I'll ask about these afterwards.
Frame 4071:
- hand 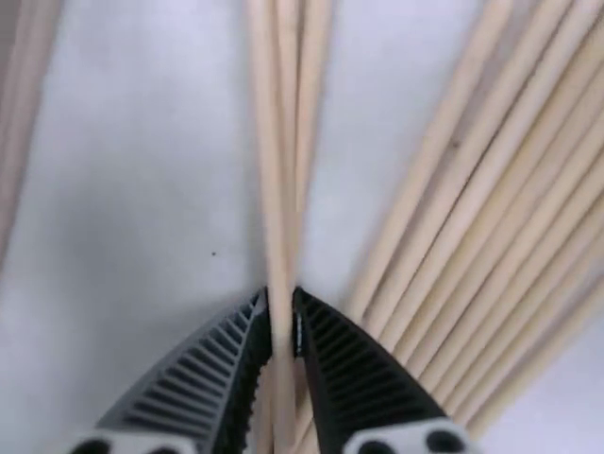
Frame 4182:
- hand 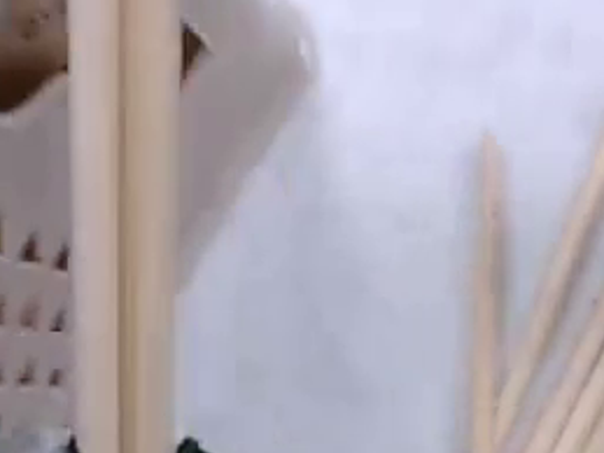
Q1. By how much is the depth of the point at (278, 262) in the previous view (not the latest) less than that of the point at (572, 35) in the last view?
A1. 15.8 cm.

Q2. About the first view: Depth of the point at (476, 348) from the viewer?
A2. Approximately 12.7 cm.

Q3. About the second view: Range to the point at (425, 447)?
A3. Approximately 26.7 cm.

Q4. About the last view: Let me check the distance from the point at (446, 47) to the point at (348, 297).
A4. Approximately 6.6 cm.

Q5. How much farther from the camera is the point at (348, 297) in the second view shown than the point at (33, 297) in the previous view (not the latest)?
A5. 15.2 cm.

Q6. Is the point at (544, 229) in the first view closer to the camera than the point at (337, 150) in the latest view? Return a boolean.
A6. True

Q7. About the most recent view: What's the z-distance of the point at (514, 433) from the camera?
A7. Approximately 26.3 cm.

